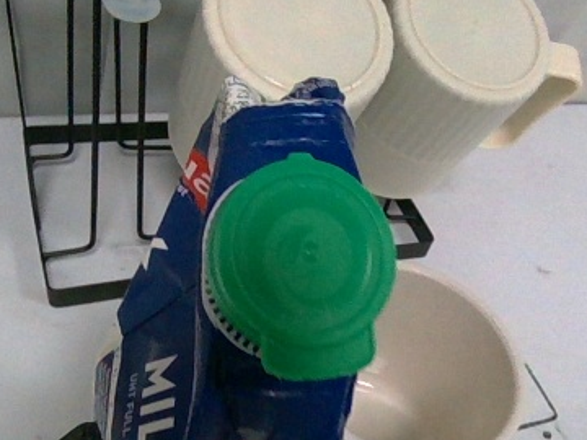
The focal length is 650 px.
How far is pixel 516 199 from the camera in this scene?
0.478 meters

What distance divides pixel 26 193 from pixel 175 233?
0.234 meters

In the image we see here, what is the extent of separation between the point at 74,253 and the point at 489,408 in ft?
0.726

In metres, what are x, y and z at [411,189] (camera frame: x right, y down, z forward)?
(0.062, -0.015, 0.344)

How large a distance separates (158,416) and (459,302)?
151 mm

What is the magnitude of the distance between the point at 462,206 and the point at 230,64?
0.871 ft

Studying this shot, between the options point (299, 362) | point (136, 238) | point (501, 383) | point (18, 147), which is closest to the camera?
point (299, 362)

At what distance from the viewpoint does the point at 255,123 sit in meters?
0.114

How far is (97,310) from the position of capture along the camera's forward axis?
329 mm

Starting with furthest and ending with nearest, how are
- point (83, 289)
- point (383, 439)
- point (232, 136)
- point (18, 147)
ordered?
point (18, 147), point (83, 289), point (383, 439), point (232, 136)

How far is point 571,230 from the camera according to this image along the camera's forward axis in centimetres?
46.5

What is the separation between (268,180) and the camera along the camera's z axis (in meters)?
0.099

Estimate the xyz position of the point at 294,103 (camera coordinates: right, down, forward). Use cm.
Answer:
(0.0, -2.0, 11.7)

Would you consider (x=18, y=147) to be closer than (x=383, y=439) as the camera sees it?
No

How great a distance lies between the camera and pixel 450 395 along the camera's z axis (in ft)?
0.914

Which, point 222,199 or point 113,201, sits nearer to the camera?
point 222,199

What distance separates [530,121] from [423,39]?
9.6 cm

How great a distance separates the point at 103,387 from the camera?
0.185 metres

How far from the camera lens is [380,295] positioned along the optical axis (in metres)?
0.097

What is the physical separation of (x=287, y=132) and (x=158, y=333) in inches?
3.49

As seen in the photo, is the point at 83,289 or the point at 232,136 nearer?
the point at 232,136

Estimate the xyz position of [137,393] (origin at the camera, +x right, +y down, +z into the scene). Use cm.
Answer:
(-4.2, 4.6, 17.0)

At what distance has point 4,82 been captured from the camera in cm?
39.1
